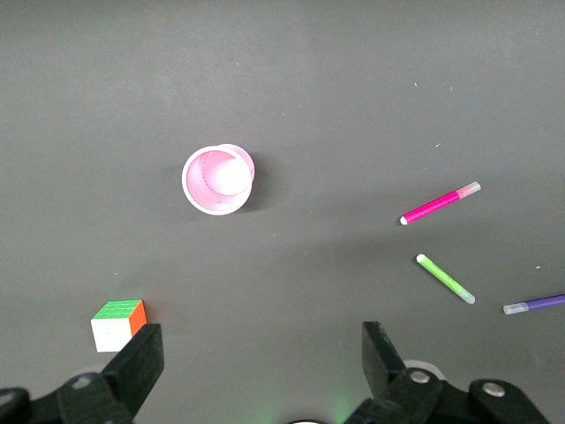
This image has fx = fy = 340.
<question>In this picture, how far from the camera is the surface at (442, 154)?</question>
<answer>~20.9 inches</answer>
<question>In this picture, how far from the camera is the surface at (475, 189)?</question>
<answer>~21.3 inches</answer>
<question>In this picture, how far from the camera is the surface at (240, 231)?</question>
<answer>~22.1 inches</answer>
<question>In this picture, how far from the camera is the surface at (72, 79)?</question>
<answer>~19.5 inches</answer>
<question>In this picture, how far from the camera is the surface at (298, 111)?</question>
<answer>~20.1 inches</answer>
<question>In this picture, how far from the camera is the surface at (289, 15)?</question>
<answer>~18.7 inches</answer>
